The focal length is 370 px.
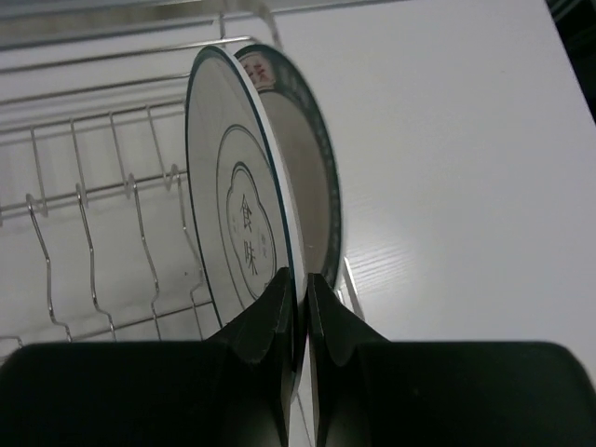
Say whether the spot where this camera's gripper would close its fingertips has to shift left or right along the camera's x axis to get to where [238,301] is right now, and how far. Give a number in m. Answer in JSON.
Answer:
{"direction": "left", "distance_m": 0.038}

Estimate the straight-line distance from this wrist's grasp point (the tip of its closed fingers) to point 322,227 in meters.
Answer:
0.036

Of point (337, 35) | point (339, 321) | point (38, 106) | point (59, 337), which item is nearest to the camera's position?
point (339, 321)

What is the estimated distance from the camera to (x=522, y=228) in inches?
14.84

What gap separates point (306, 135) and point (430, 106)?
260mm

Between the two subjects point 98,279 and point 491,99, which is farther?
point 491,99

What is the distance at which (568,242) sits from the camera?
38.3cm

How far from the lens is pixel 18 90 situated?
31.9cm

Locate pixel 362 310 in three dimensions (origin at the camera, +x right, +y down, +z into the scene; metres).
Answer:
(0.052, 0.075, 0.331)

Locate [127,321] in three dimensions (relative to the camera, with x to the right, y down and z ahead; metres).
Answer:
(-0.145, 0.077, 0.297)

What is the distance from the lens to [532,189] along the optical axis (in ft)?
1.274

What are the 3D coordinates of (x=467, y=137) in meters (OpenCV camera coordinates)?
(0.173, -0.096, 0.388)

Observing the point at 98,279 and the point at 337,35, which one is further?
the point at 337,35

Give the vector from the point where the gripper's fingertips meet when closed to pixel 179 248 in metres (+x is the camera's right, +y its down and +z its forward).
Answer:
(-0.105, -0.004, 0.166)

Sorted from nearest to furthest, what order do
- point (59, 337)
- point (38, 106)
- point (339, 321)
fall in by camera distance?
point (339, 321)
point (59, 337)
point (38, 106)

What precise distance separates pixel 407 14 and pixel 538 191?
0.798 feet

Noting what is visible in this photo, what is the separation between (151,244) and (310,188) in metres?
0.190

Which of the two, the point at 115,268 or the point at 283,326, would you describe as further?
the point at 115,268

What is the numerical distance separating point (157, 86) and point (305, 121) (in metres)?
0.228

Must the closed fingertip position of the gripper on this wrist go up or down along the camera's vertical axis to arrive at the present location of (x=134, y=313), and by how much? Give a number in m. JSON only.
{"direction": "down", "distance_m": 0.049}

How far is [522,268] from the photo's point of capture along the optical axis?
0.368 metres

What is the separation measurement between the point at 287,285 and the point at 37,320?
268 millimetres

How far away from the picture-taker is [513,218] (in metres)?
0.377

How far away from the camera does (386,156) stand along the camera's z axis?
36.7 centimetres

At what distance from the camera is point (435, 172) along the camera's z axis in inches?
14.67

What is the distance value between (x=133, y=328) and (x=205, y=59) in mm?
222

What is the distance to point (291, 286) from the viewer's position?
0.404ft
